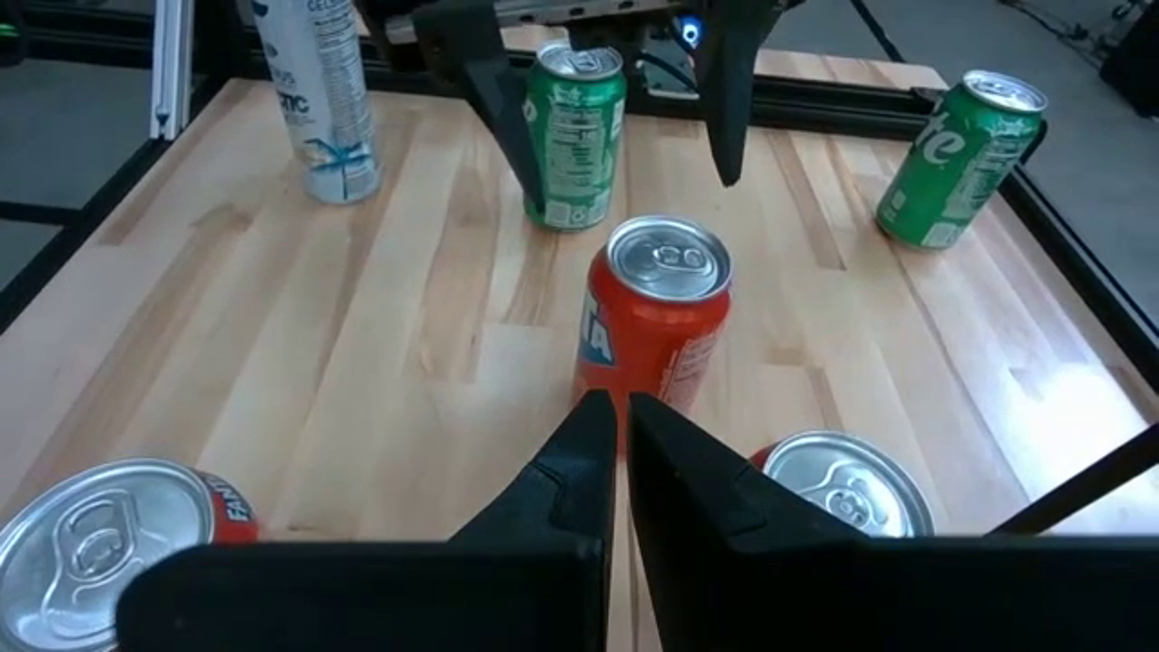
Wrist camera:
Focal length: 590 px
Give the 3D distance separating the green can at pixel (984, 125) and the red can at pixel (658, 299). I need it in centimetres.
31.1 cm
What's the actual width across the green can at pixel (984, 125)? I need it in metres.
0.066 m
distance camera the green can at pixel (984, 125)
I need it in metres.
0.392 m
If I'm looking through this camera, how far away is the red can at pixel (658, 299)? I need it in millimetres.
239 mm
